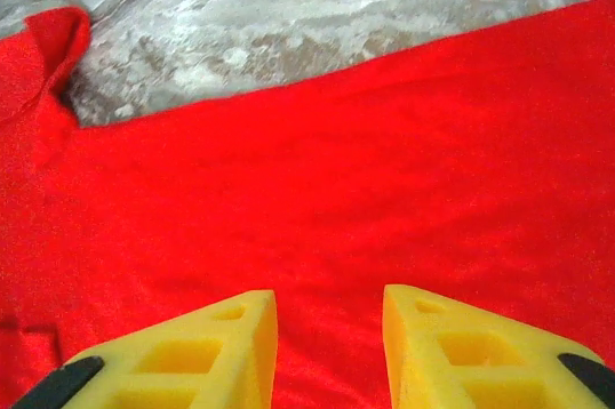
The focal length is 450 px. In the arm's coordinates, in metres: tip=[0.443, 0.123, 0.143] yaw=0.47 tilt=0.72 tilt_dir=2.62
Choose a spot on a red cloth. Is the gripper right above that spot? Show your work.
Red cloth: at (500, 168)
Going straight down, the gripper lands at: (445, 250)
Error right in the picture ≈ 0.026 m
Error up in the picture ≈ 0.036 m
Picture right, in the arm's axes = (cos(yaw), sin(yaw)) = (cos(0.47), sin(0.47)) = (0.892, 0.453)
Picture up, in the arm's axes = (-sin(yaw), cos(yaw)) = (-0.453, 0.892)
Move = error right · picture right + error up · picture up = 0.026 · (0.892, 0.453) + 0.036 · (-0.453, 0.892) = (0.007, 0.044) m
New position = tip + move = (0.443, 0.123) + (0.007, 0.044) = (0.450, 0.167) m
Distance to move = √(0.007² + 0.044²) = 0.045 m
Lined up (within 0.02 m)? 0.045 ≥ 0.02, so no
